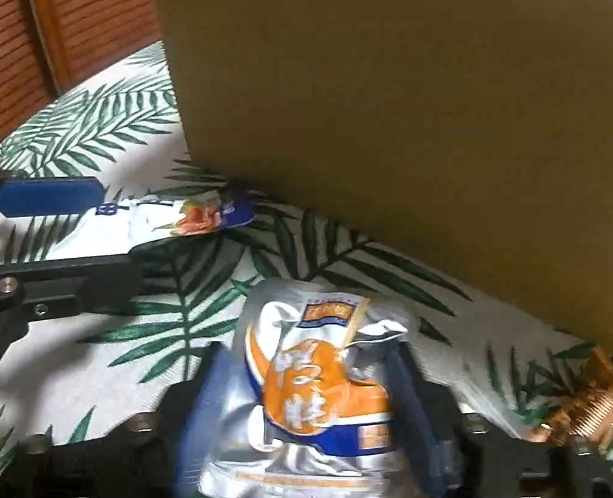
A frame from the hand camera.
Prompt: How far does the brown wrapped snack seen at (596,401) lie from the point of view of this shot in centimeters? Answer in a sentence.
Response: The camera is 9.0 centimeters from the brown wrapped snack seen at (596,401).

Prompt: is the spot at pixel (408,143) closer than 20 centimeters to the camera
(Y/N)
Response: Y

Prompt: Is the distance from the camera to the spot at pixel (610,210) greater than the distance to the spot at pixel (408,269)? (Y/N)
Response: N

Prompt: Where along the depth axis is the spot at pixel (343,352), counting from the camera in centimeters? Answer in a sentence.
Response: It's about 11.1 centimeters away.

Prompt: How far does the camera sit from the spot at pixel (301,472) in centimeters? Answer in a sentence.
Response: That's 9.3 centimeters.

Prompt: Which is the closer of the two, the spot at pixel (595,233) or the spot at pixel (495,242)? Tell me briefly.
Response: The spot at pixel (595,233).

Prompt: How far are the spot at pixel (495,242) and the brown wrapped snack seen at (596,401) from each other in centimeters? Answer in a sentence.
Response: My estimate is 6.9 centimeters.

